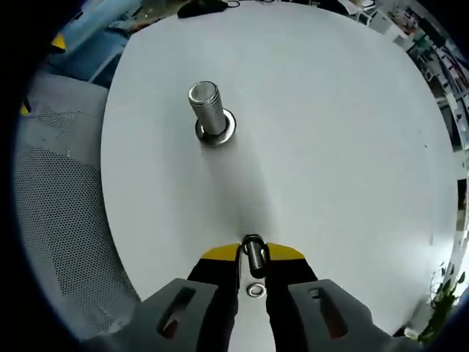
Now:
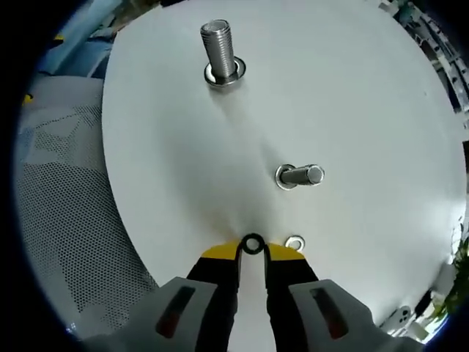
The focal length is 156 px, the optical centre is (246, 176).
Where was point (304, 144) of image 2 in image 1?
[279, 209]
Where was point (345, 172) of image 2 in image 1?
[315, 236]
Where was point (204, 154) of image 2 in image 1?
[187, 204]
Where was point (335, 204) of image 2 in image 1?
hidden
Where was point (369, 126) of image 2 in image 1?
[353, 190]
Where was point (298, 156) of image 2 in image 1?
[271, 220]
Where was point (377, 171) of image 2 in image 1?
[350, 234]
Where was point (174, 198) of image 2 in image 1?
[158, 234]
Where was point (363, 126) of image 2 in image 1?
[346, 191]
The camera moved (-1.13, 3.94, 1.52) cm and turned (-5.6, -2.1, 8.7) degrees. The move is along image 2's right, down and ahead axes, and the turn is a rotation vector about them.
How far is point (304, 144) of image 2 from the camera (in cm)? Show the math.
Same point in image 1: (279, 209)
Lens distortion: small
Without the rotation = (279, 209) rotated by (5.6, 2.1, -8.7) degrees = (288, 188)
Shift in y = 188 - 144 = 44 px
Pixels from centre = 188 - 176 = 12 px
Depth = (focal length * move down - pixels from centre * move ahead) / shift = (156 * 3.94 - 12 * 1.52) / 44 = (614.64 - 18.24) / 44 = 596.4 / 44 = 13.6 cm
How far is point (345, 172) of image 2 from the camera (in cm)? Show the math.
Same point in image 1: (315, 236)
Lens distortion: too large to triangulate
Depth ≈ 12.6 cm
